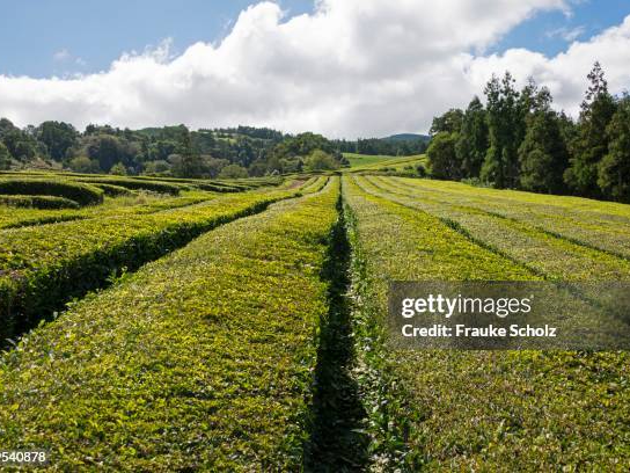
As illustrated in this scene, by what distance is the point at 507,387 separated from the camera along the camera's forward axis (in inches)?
335

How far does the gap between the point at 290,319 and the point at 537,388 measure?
5.39 meters

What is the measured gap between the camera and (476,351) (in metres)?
10.1

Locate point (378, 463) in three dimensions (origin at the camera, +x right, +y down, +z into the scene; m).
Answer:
(1.01, 3.60, 7.71)

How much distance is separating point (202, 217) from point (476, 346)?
18367mm

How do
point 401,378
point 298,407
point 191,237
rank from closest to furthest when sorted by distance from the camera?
point 298,407 < point 401,378 < point 191,237

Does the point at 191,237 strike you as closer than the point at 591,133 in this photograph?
Yes

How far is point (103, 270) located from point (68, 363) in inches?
308

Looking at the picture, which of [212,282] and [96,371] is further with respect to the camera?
[212,282]

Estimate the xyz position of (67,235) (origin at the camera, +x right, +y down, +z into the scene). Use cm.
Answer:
(-826, -2, 1640)

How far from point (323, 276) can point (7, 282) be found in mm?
9462

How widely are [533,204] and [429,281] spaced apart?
3436cm

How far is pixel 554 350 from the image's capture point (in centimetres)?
1008

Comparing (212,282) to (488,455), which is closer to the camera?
(488,455)

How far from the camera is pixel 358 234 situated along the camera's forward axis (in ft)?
82.4

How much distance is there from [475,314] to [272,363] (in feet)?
18.2

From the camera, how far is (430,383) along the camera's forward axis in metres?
8.77

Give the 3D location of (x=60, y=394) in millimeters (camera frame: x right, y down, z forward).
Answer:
(-3809, 2371, 7360)

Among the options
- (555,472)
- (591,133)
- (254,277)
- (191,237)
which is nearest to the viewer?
(555,472)

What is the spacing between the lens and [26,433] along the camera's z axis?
635 centimetres

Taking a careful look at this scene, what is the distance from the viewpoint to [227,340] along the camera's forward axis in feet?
32.0

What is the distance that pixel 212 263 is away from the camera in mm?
15244

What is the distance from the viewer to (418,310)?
12404 mm
